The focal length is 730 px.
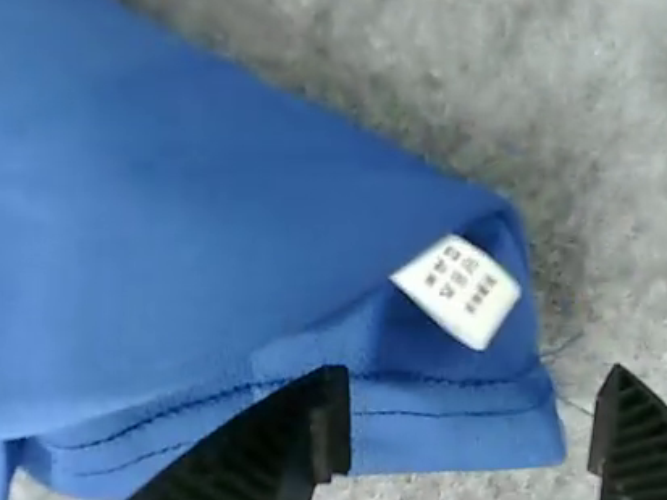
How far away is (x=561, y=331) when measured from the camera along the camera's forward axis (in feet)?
0.43

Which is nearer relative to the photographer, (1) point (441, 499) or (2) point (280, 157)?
(2) point (280, 157)

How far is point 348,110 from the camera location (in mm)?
125

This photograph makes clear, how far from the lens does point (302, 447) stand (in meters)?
0.11

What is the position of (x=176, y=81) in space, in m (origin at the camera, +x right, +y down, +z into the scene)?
(-0.024, -0.026, 0.114)

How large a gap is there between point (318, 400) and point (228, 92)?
0.163 ft

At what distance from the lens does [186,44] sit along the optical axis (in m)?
0.12

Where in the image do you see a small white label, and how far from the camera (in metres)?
(457, 291), 0.112 metres

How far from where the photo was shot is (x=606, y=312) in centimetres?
13.1

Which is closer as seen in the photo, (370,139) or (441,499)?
(370,139)

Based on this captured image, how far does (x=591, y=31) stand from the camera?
4.59 inches

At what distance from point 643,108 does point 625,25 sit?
14 millimetres

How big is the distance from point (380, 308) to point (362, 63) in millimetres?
42

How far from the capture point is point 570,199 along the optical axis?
0.12 m

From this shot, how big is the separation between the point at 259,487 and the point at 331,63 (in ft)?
0.22

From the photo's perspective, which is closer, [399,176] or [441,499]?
[399,176]

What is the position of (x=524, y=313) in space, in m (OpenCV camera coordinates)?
(0.033, 0.011, 0.127)

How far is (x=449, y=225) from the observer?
0.11 m
